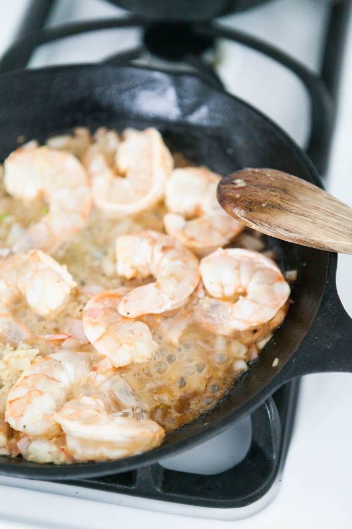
Would you mind estimating how wide the cooked shrimp at (105, 432) is, in millimeters? Use a full sentence.
The cooked shrimp at (105, 432) measures 31 mm across.

The cooked shrimp at (105, 432): how long, in millimeters? Use a full sentence.
Lengthwise, the cooked shrimp at (105, 432) comes in at around 58 mm.

The cooked shrimp at (105, 432) — depth, in millimeters? Use a full sentence.
The estimated depth of the cooked shrimp at (105, 432) from the camera is 404 mm.

